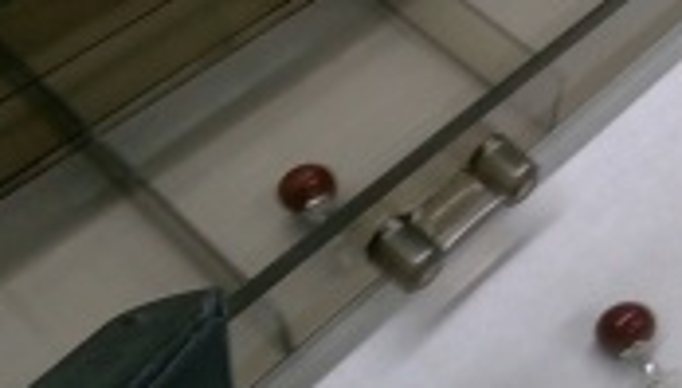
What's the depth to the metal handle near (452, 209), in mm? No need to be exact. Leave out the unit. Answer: 151
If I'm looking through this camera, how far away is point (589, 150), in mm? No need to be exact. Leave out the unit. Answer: 177
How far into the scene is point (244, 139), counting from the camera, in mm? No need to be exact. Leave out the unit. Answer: 182
